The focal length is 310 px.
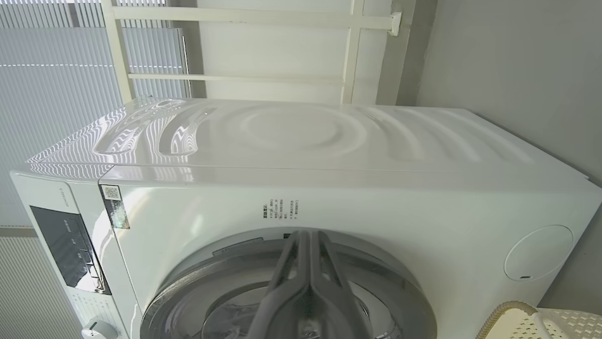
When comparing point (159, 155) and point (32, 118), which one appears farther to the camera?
point (32, 118)

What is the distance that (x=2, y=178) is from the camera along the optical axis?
1.28 metres

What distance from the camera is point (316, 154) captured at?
1.491 feet

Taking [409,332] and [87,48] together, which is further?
[87,48]

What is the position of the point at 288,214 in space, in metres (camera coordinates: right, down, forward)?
(-0.015, 0.058, 0.390)

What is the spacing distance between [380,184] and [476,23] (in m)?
0.63

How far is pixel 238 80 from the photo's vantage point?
1.15 m

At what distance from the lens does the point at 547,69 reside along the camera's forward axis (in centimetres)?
53.6

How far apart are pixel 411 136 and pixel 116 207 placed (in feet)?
1.52

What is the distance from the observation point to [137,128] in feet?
1.66

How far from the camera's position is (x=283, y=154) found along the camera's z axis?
0.45m

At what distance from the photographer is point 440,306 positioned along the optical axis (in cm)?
47.4

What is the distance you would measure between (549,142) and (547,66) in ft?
0.44

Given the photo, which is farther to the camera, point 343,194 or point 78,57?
point 78,57

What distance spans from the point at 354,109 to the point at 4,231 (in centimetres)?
170.8

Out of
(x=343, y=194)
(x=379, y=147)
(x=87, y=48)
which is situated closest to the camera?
(x=343, y=194)

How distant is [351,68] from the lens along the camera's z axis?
1.11m

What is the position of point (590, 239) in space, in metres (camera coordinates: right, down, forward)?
(0.421, 0.100, 0.430)

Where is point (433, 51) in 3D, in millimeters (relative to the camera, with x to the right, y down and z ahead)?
(416, -367, 983)

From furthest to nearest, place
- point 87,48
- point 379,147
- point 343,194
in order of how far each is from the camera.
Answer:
point 87,48 > point 379,147 > point 343,194

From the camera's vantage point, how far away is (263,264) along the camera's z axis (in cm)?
38.2

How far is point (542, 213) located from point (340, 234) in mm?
268

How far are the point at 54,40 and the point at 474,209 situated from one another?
1.39m
